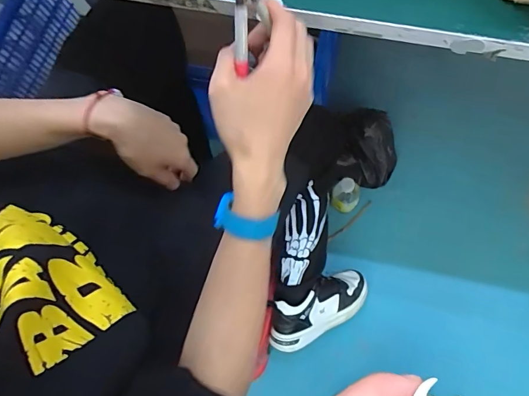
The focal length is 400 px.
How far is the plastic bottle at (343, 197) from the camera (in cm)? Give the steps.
Edges: (345, 177), (345, 213)
True span ≈ 8.8 cm
Span in the image = 213 - 177 = 36 px
Distance = focal length * true span / span in the image = 400 * 8.8 / 36 = 97.8 cm
